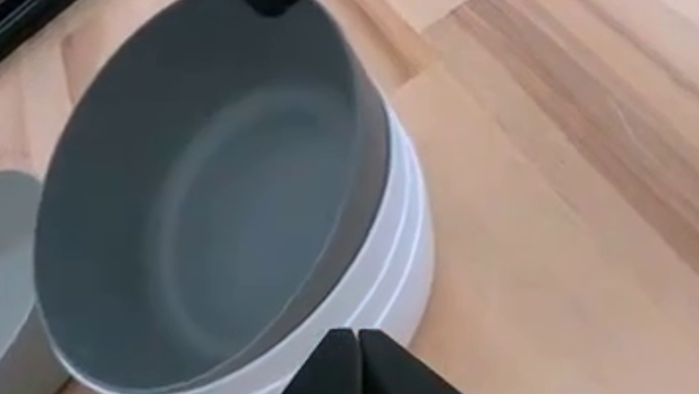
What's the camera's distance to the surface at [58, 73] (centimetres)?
~53.1 cm

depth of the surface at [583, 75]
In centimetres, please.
~31.2 cm

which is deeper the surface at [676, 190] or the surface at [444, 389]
The surface at [676, 190]

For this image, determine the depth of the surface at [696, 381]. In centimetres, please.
~22.5 cm

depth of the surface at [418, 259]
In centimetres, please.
~23.5 cm

